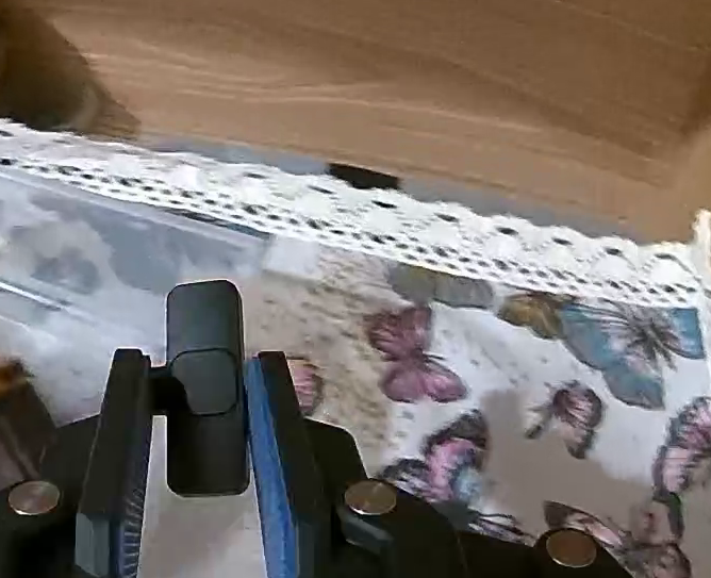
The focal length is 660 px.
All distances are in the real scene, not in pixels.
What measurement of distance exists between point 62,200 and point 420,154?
0.213 meters

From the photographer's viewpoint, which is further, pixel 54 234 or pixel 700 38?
pixel 700 38

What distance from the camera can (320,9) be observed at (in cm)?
33.5

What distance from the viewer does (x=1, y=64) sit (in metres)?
0.343

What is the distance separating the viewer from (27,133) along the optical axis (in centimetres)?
28.8

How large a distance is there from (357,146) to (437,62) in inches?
2.96

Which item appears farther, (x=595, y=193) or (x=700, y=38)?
(x=595, y=193)

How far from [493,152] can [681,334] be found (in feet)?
0.522

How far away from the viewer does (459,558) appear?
7.5 centimetres

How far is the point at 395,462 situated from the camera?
0.857 feet

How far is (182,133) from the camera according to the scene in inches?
15.52

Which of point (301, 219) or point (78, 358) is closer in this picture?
point (78, 358)

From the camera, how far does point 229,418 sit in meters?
0.114

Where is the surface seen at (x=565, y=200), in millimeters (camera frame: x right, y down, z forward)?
(139, -53, 412)

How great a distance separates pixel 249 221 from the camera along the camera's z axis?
12.64 inches

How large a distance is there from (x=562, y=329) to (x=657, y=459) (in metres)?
0.083

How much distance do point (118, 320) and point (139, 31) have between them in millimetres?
181

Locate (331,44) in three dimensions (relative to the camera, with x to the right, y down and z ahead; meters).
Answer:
(-0.010, -0.135, 0.350)

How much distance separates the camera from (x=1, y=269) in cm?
27.1

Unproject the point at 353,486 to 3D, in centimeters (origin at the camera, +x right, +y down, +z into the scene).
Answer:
(0.1, 2.7, 8.7)

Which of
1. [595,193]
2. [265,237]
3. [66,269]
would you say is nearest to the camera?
[66,269]

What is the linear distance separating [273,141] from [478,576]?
0.350 m

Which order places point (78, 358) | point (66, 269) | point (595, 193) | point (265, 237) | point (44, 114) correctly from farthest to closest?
1. point (595, 193)
2. point (44, 114)
3. point (265, 237)
4. point (66, 269)
5. point (78, 358)
